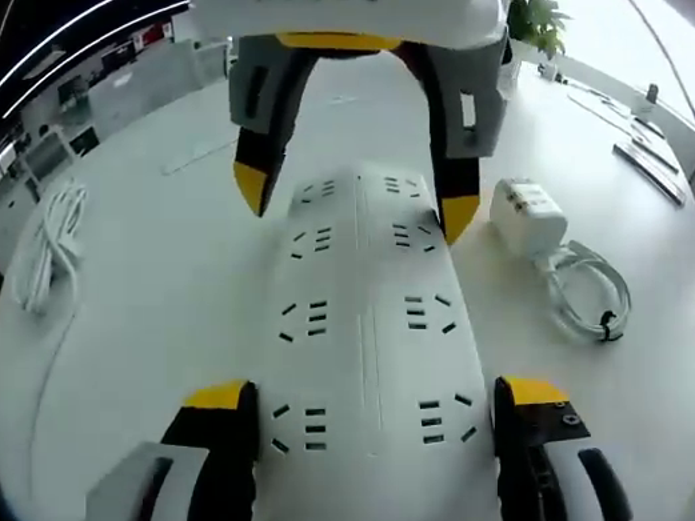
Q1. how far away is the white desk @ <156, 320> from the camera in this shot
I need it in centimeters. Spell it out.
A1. fifteen centimetres

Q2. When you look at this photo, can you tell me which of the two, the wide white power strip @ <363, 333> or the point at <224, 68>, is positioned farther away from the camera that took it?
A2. the point at <224, 68>

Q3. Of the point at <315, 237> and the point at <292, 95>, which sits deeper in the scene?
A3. the point at <315, 237>

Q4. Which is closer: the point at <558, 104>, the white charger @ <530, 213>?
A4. the white charger @ <530, 213>

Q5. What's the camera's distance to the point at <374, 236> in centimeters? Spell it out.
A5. fourteen centimetres

